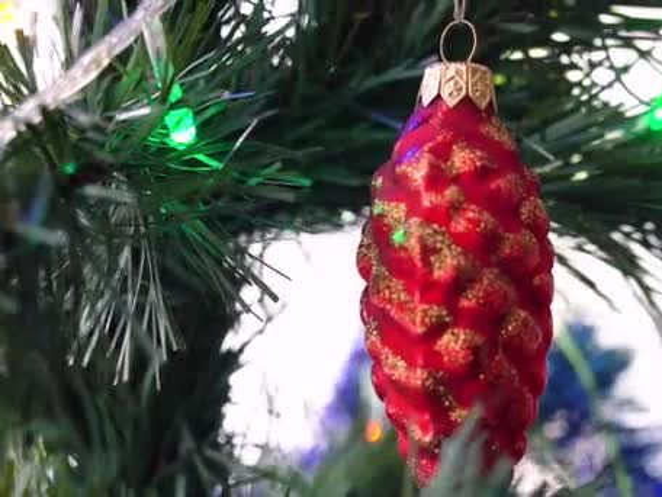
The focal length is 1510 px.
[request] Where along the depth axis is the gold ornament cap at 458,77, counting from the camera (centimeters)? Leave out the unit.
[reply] 34.1
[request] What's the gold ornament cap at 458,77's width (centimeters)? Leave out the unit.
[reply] 1.6
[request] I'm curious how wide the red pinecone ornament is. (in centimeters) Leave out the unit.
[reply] 4.0
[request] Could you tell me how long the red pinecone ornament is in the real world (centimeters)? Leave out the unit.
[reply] 9.0
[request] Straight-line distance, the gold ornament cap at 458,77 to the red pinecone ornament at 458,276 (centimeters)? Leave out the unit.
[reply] 4.8
